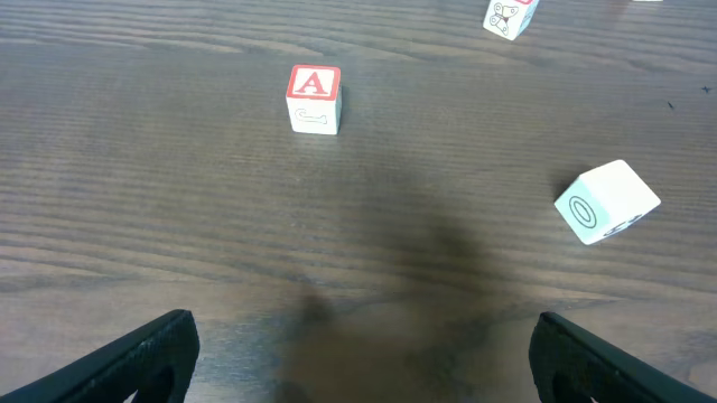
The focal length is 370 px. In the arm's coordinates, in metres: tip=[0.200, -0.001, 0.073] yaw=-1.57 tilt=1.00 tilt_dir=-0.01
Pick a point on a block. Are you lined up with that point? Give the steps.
Block: pixel (608, 199)
Where the gripper would land if lowered vertically: (354, 370)
Gap right in the picture ≈ 0.126 m
Gap up in the picture ≈ 0.077 m
Picture right, in the arm's axes = (cos(yaw), sin(yaw)) = (cos(-1.57), sin(-1.57)) = (0.001, -1.000)
Picture up, in the arm's axes = (-sin(yaw), cos(yaw)) = (1.000, 0.001)
Move = gap right * picture right + gap up * picture up = 0.126 * (0.001, -1.000) + 0.077 * (1.000, 0.001) = (0.077, -0.126) m
Target = tip + move = (0.200, -0.001) + (0.077, -0.126) = (0.277, -0.127) m
Distance to move = sqrt(0.077^2 + (-0.126)^2) = 0.148 m
Lined up (within 0.02 m)? 0.148 >= 0.02, so no
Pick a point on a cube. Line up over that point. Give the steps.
Cube: pixel (509, 16)
Where the gripper would land if lowered vertically: (354, 370)
Gap right in the picture ≈ 0.114 m
Gap up in the picture ≈ 0.250 m
Picture right, in the arm's axes = (cos(yaw), sin(yaw)) = (cos(-1.57), sin(-1.57)) = (0.001, -1.000)
Picture up, in the arm's axes = (-sin(yaw), cos(yaw)) = (1.000, 0.001)
Move = gap right * picture right + gap up * picture up = 0.114 * (0.001, -1.000) + 0.250 * (1.000, 0.001) = (0.250, -0.114) m
Target = tip + move = (0.200, -0.001) + (0.250, -0.114) = (0.450, -0.115) m
Distance to move = sqrt(0.250^2 + (-0.114)^2) = 0.275 m
Lined up already (within 0.02 m)? 0.275 >= 0.02, so no
